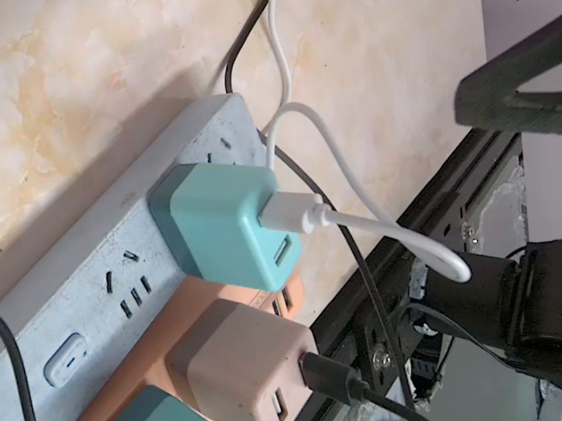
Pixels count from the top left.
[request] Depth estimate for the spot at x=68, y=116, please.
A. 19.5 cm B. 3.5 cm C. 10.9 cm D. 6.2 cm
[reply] A. 19.5 cm
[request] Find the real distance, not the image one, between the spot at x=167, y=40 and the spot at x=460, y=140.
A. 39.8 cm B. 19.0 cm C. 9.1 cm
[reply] A. 39.8 cm
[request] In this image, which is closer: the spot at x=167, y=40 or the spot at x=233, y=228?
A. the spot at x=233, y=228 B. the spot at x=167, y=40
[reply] A. the spot at x=233, y=228
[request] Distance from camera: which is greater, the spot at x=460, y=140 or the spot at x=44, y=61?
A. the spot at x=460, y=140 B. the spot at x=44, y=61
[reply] A. the spot at x=460, y=140
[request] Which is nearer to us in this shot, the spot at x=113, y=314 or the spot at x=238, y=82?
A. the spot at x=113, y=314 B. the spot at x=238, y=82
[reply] A. the spot at x=113, y=314
